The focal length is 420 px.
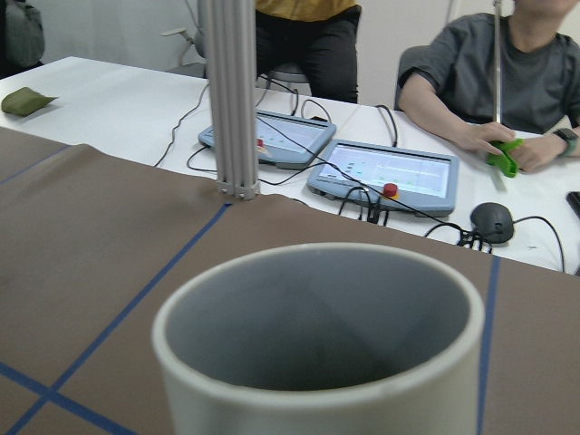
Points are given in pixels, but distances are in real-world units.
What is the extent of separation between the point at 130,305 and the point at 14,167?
460 mm

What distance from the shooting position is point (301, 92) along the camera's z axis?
1.622m

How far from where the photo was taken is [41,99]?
1.228 meters

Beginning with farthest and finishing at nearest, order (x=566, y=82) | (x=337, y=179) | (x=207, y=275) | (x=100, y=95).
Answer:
1. (x=100, y=95)
2. (x=566, y=82)
3. (x=337, y=179)
4. (x=207, y=275)

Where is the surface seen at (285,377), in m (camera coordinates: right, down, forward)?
(-0.003, 0.068, 0.177)

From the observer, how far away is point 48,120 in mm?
1182

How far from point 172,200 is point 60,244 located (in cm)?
17.5

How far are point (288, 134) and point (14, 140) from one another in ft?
1.956

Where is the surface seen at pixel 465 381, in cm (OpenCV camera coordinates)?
(4.8, 4.5, 11.5)

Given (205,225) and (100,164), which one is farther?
(100,164)

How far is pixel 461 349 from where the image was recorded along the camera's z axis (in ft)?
0.376

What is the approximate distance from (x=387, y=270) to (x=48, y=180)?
0.743 m

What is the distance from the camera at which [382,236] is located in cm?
61.4

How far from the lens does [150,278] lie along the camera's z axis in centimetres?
54.5

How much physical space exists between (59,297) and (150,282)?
0.110 metres

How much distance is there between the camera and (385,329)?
0.545ft

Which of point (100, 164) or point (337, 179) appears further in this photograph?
point (337, 179)

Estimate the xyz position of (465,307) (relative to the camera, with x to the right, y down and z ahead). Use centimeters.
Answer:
(5.6, 2.9, 13.4)

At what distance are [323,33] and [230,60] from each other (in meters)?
1.119

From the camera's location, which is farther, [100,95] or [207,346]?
[100,95]

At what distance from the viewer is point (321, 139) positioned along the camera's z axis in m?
1.021

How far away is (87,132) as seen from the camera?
3.692ft

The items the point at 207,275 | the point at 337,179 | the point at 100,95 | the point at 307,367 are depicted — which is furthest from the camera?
the point at 100,95
